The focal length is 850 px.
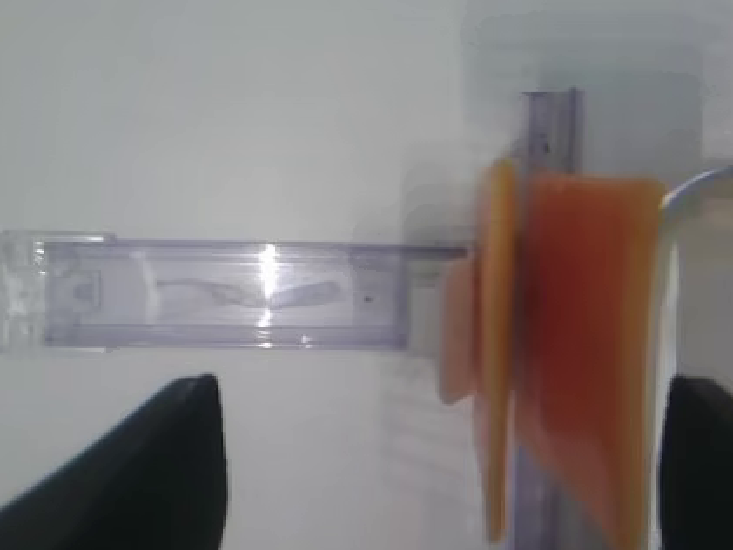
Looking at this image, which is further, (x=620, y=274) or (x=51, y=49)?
(x=51, y=49)

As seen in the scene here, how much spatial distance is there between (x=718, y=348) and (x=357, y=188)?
13.0cm

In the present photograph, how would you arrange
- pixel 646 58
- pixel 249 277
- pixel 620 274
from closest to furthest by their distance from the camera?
pixel 620 274 → pixel 646 58 → pixel 249 277

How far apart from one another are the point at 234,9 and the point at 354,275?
0.094 meters

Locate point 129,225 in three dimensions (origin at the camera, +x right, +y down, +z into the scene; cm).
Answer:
(-7.7, -1.7, 28.7)

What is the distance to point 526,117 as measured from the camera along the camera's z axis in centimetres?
26.9

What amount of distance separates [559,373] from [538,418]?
0.026 metres

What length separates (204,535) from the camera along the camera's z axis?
11.6 cm

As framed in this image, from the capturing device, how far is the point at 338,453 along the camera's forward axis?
11.53 inches

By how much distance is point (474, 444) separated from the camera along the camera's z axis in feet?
0.944

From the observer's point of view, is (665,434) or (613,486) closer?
(665,434)

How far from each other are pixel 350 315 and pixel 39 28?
0.136 metres

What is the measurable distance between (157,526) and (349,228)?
186 millimetres

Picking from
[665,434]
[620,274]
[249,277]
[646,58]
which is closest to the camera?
[665,434]

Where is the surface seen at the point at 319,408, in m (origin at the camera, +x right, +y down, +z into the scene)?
(-0.015, 0.044, 0.291)

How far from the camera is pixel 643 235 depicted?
17.8 cm

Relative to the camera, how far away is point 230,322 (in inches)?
11.38

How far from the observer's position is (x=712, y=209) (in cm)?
27.1

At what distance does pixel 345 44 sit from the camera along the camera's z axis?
0.889 feet

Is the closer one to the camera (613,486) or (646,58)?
(613,486)

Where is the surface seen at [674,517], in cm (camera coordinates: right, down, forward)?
(4.1, 3.2, 11.2)

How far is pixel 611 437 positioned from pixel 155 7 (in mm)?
192

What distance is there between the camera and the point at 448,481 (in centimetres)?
29.1
